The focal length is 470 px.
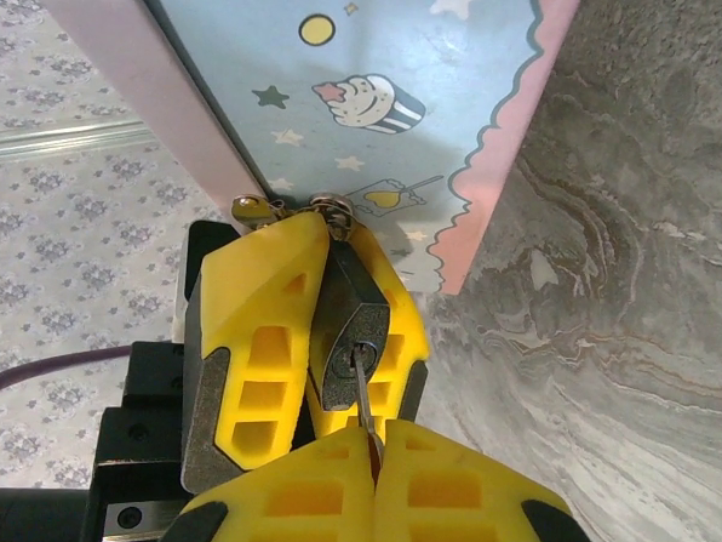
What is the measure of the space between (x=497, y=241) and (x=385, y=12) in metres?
0.19

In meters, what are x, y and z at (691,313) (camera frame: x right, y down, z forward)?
(0.091, 0.012, 0.127)

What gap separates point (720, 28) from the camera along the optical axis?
0.10 meters

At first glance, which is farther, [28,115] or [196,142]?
[28,115]

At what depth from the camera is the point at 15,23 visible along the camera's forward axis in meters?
0.56

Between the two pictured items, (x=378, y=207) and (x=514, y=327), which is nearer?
(x=378, y=207)

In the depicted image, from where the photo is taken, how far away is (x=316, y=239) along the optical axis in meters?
0.11

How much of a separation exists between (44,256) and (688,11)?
2.865 feet

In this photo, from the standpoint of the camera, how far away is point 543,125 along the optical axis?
181 millimetres

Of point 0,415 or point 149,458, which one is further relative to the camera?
point 0,415

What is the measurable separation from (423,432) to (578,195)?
0.12 m

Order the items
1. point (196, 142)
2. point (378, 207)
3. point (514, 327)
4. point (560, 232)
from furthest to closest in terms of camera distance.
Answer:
point (514, 327)
point (560, 232)
point (378, 207)
point (196, 142)

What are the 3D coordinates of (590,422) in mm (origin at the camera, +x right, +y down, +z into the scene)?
(93, 61, 188)

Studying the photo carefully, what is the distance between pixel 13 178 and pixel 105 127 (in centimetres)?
16.9

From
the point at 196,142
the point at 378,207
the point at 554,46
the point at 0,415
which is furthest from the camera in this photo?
the point at 0,415

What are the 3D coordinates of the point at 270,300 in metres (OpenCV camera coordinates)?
(-0.021, 0.007, 0.109)

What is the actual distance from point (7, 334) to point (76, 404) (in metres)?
0.15

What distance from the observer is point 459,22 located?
0.07 meters

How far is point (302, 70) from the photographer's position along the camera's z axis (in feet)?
0.26

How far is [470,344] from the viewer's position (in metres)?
0.32

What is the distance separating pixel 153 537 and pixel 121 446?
0.089 feet

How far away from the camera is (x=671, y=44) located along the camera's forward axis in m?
0.12

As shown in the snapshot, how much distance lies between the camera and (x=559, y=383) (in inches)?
8.17
